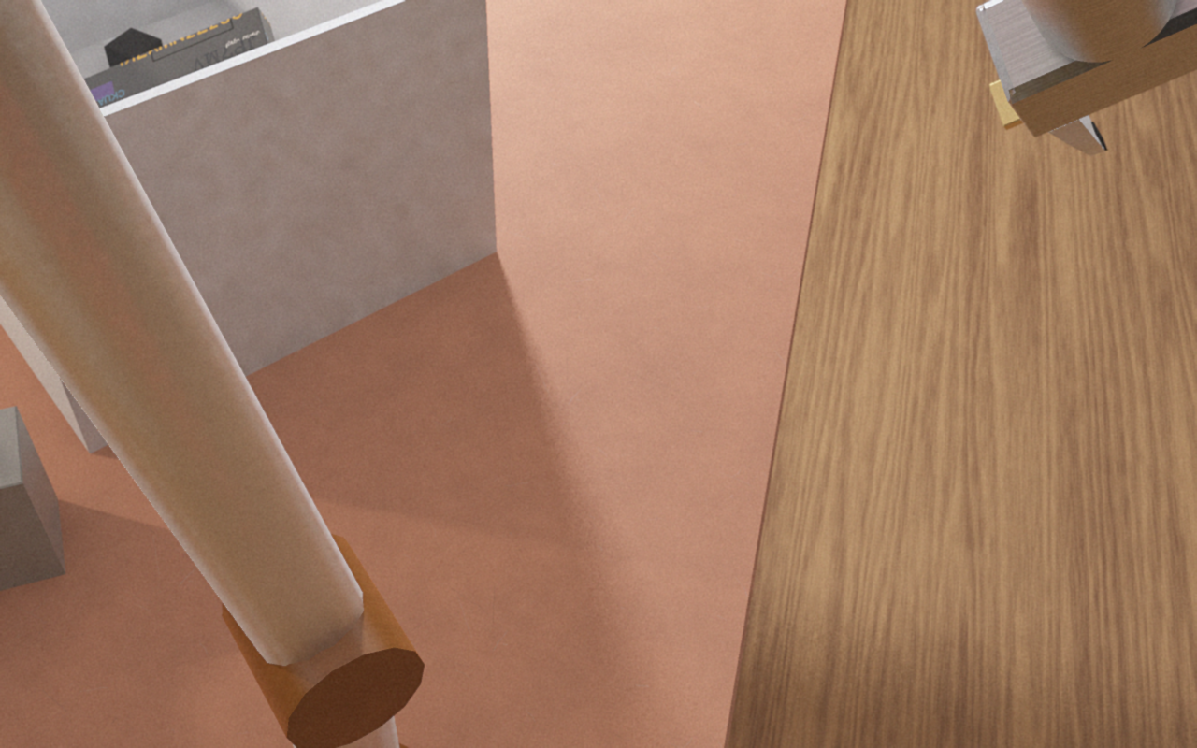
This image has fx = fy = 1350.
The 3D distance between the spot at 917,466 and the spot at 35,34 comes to 1567mm.
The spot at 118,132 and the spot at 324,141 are 126mm apart.
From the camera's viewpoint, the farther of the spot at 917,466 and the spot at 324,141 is the spot at 917,466.
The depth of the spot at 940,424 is 1800mm.
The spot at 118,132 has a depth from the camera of 692mm.
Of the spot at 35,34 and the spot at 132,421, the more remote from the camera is the spot at 132,421.
